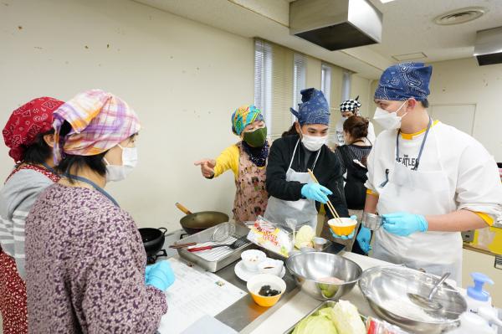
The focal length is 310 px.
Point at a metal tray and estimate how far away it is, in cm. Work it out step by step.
Location: (216, 254)
Edge pixels: (179, 254), (253, 244)
Apparent size = sqrt((253 - 179)^2 + (254 - 244)^2) = 75 px
Real size ≈ 27.6 cm
Depth = focal length * real size / apparent size = 310 * 27.6 / 75 = 114.1 cm
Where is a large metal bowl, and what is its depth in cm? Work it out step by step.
Location: (322, 270)
Edge pixels: (286, 266), (356, 280)
Apparent size = sqrt((356 - 286)^2 + (280 - 266)^2) = 71 px
Real size ≈ 25.1 cm
Depth = focal length * real size / apparent size = 310 * 25.1 / 71 = 109.6 cm
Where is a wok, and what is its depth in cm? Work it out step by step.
Location: (200, 219)
Edge pixels: (180, 219), (228, 219)
Apparent size = 228 - 180 = 48 px
Real size ≈ 27.0 cm
Depth = focal length * real size / apparent size = 310 * 27.0 / 48 = 174.4 cm
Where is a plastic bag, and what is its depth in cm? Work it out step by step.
Location: (270, 237)
Edge pixels: (253, 226), (291, 249)
Apparent size = sqrt((291 - 253)^2 + (249 - 226)^2) = 44 px
Real size ≈ 17.7 cm
Depth = focal length * real size / apparent size = 310 * 17.7 / 44 = 124.7 cm
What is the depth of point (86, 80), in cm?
152.5
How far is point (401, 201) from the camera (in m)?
1.230
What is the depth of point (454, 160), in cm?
111.0
